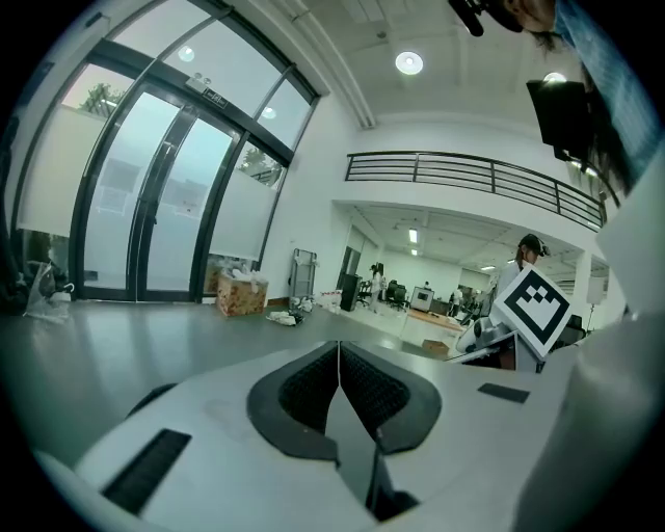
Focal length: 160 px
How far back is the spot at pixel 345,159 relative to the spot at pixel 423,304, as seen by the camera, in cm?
Roughly 51 cm farther from the camera.
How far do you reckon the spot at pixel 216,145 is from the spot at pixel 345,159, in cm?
They're about 283 cm apart.
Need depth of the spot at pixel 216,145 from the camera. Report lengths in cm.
I'd estimate 140 cm.
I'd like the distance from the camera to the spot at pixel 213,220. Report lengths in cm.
Its depth is about 167 cm.
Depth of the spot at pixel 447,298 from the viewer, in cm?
Depth: 575 cm.
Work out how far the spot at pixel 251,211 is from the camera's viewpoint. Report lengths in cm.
Maybe 215 cm.
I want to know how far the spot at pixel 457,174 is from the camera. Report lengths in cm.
Somewhere near 229 cm.
